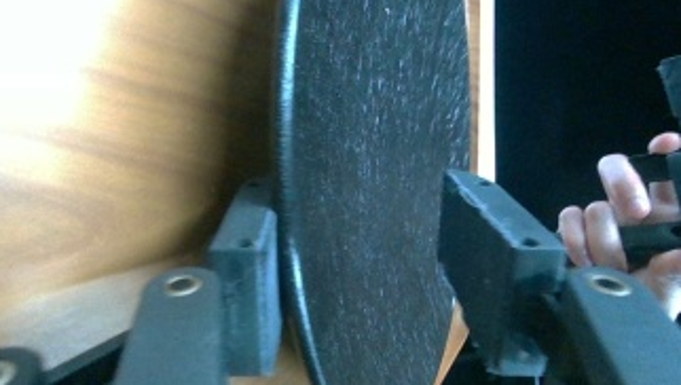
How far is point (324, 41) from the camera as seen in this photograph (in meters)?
0.105

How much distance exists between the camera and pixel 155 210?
0.094 meters

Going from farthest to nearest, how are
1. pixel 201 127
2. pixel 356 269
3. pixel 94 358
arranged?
pixel 356 269
pixel 201 127
pixel 94 358

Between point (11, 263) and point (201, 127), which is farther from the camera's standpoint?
point (201, 127)

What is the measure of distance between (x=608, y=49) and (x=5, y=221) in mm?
1007

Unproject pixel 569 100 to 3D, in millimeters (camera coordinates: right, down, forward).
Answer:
(435, -175, 876)

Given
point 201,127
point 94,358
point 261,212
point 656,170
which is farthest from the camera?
point 656,170

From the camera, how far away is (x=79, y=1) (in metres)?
0.076

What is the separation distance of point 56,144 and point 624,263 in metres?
0.303

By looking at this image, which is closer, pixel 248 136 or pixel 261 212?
pixel 261 212

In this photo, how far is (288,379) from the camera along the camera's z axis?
0.142 metres

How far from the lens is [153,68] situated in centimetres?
9.2

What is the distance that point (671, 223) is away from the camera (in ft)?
0.877

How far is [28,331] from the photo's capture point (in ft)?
0.239

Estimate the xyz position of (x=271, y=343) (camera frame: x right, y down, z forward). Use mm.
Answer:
(-12, 26, 79)

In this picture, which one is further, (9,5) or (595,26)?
(595,26)

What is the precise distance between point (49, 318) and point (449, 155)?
0.201 metres

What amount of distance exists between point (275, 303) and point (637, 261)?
0.268m

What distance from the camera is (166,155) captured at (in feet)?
0.315

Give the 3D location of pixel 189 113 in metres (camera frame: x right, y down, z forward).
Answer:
(-0.034, -0.018, 0.101)

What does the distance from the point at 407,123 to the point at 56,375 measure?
0.506 ft

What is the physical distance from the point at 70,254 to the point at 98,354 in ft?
0.083

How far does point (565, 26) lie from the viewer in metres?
0.878
